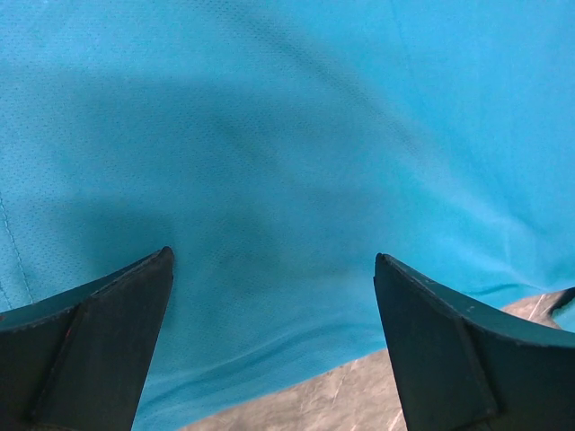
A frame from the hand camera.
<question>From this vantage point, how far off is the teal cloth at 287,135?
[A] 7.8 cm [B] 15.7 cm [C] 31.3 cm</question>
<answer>[B]</answer>
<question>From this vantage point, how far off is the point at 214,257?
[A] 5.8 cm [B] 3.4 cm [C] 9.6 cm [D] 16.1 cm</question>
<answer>[D]</answer>
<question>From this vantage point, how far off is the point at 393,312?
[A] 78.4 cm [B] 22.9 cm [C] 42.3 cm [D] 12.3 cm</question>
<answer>[D]</answer>
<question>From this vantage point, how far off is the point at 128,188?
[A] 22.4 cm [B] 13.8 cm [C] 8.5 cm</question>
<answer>[B]</answer>
